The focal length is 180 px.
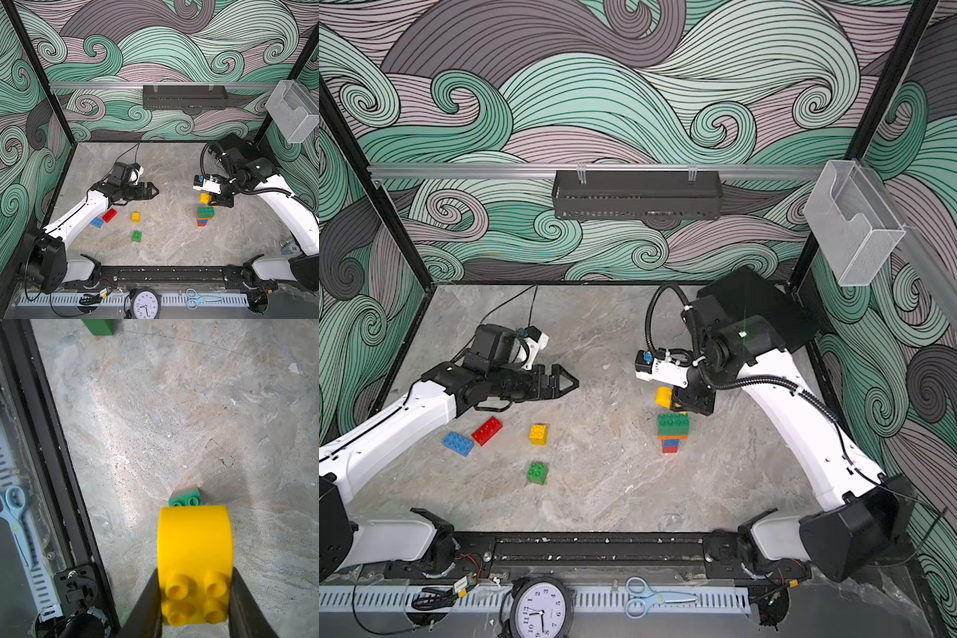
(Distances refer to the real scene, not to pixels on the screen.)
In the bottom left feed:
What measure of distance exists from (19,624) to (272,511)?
1.584ft

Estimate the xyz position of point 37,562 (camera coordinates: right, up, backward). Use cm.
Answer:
(-20.4, -13.4, -35.2)

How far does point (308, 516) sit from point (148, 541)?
0.29 meters

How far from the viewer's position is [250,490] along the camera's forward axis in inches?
11.40

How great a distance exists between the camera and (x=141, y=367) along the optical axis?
0.30 meters

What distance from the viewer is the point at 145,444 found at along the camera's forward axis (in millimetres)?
312

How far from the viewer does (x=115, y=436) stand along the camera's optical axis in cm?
31.8

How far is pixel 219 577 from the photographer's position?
73 mm

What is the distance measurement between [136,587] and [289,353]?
0.46 meters

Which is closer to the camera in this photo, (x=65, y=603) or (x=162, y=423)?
(x=162, y=423)

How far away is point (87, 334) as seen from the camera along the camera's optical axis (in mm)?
311

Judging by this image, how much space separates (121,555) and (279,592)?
294 millimetres

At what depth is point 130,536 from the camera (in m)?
0.33

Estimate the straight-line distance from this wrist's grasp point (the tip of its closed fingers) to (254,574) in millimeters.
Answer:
282

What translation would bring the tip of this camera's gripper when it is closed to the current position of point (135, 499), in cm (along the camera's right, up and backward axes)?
(-5.7, 1.6, -22.8)

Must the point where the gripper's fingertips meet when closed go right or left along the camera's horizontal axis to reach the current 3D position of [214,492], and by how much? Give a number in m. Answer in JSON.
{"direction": "right", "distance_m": 0.078}

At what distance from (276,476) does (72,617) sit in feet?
1.31

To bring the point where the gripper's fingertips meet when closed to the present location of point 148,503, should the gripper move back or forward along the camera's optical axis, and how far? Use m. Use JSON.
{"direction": "forward", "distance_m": 0.226}

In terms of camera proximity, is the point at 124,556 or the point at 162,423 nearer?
the point at 162,423

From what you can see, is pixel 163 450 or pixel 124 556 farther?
pixel 124 556

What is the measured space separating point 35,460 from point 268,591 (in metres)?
0.46

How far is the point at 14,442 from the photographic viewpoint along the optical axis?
34.0cm

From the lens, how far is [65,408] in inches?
12.87

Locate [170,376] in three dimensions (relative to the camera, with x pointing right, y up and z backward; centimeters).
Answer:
(2.0, 15.8, -29.5)

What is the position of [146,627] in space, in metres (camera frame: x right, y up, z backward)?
(-0.004, -0.048, -0.064)
